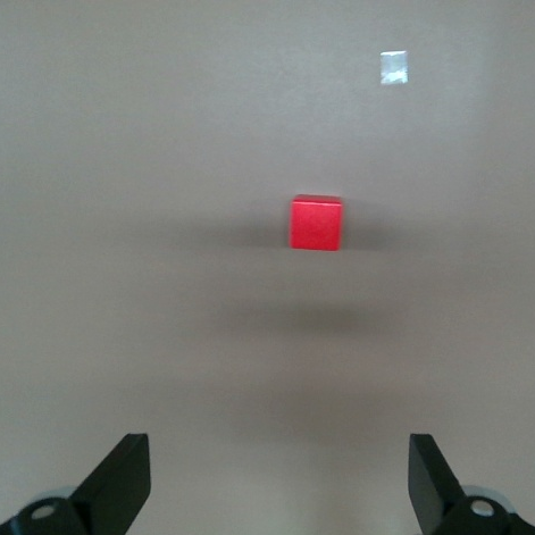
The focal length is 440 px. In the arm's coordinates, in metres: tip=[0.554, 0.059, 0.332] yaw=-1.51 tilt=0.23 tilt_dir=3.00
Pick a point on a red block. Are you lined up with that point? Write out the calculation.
Red block: pixel (316, 222)
Going straight down, the gripper lands at: (310, 249)
Gap right in the image ≈ 0.007 m
Gap up in the image ≈ 0.029 m
Image right, in the arm's axes = (cos(yaw), sin(yaw)) = (cos(-1.51), sin(-1.51)) = (0.061, -0.998)
Image up, in the arm's axes = (-sin(yaw), cos(yaw)) = (0.998, 0.061)
Move = gap right × image right + gap up × image up = 0.007 × (0.061, -0.998) + 0.029 × (0.998, 0.061) = (0.029, -0.005) m
Goal = tip + move = (0.554, 0.059) + (0.029, -0.005) = (0.583, 0.054) m
Length of the move = √(0.029² + (-0.005)²) = 0.029 m
Lined up (within 0.02 m)? 0.029 ≥ 0.02, so no
